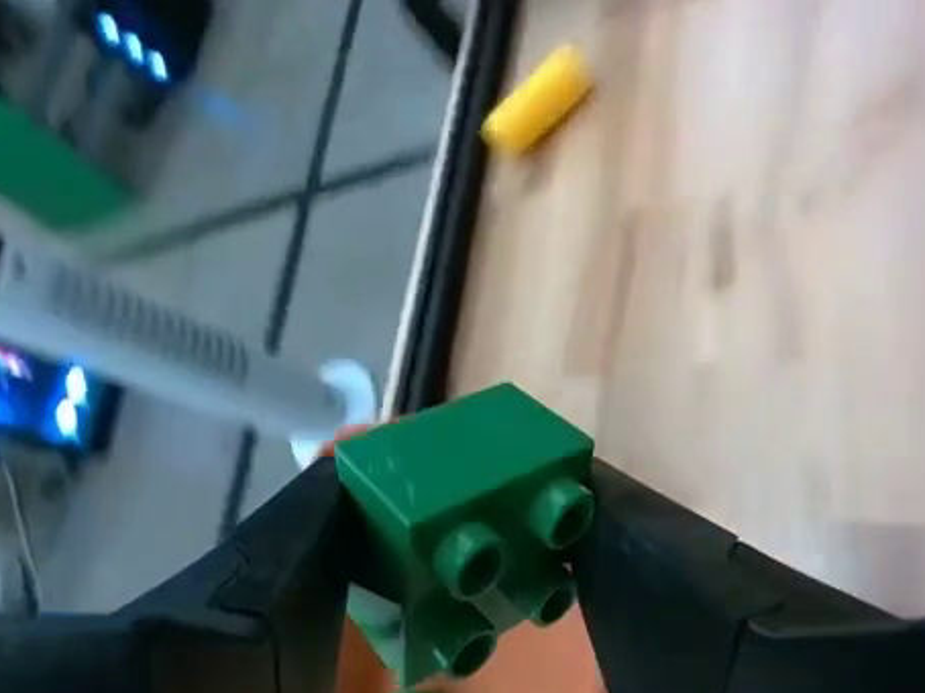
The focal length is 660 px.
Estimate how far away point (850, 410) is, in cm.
24.8
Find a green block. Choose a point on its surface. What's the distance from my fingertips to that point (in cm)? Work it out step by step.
Where the fingertips would meet: at (466, 488), depth ≈ 11.0 cm
Green block: at (471, 518), depth ≈ 8.3 cm
Ahead = object depth - fingertip depth = 8.3 - 11.0 = -2.7 cm
Right of the fingertips ≈ -0.2 cm
Down from the fingertips ≈ -0.1 cm
Straight-line distance = sqrt(ahead^2 + right^2 + down^2) = sqrt((-2.7)^2 + (-0.2)^2 + (-0.1)^2) = 2.7 cm
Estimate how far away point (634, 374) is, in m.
0.308
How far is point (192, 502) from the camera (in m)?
2.046
